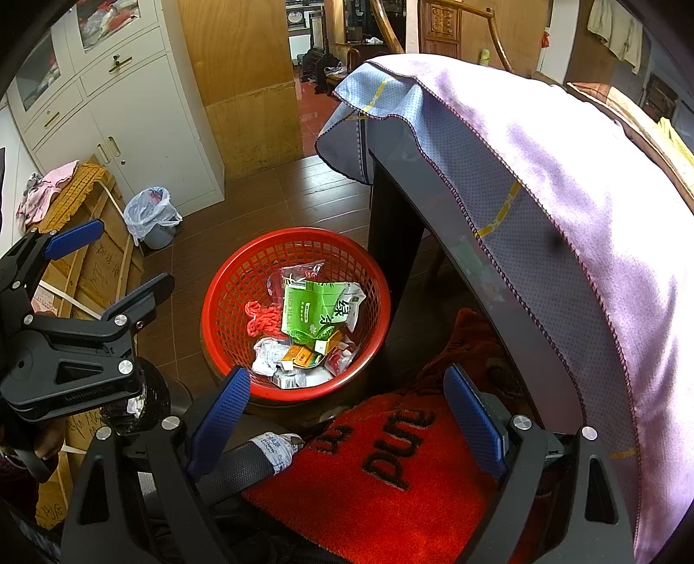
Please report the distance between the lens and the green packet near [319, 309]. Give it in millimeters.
The depth is 293 millimeters.

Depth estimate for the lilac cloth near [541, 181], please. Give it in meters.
About 0.095 meters.

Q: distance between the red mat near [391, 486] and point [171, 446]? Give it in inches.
It's about 7.3 inches.

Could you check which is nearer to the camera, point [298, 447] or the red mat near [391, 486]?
The red mat near [391, 486], by the look of it.

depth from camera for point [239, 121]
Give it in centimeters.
118.2 centimeters from the camera.

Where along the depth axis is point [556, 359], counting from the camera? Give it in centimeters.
Roughly 11.6 centimeters.

